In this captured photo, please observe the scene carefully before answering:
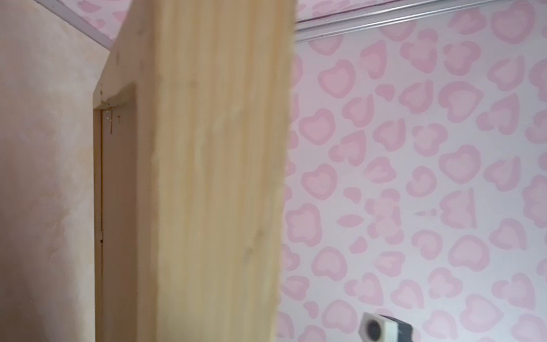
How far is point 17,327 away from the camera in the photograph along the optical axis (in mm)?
275

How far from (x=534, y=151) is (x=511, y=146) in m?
0.04

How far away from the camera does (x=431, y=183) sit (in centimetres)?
79.5

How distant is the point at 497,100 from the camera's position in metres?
0.79

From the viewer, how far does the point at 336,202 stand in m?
0.79

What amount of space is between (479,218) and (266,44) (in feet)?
2.79

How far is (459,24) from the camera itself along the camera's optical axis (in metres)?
0.78

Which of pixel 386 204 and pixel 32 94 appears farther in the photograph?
pixel 386 204

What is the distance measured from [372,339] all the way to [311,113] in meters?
0.46

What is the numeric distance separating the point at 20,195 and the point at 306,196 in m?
0.58

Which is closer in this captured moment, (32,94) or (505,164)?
(32,94)

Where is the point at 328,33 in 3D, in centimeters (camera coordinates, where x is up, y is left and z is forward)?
(25.7, -10.1, 74.9)

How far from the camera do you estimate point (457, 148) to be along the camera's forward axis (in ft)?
2.60

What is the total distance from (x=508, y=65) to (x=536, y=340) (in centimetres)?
50.1

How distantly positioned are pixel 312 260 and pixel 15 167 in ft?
2.07

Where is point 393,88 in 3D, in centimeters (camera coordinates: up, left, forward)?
(15.4, -22.8, 78.1)

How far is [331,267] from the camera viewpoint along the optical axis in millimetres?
800

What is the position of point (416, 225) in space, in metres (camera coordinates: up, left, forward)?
(-0.106, -0.279, 0.799)

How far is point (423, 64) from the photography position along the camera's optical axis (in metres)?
0.78

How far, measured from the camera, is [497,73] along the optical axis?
0.78 m

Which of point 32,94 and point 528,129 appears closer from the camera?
point 32,94
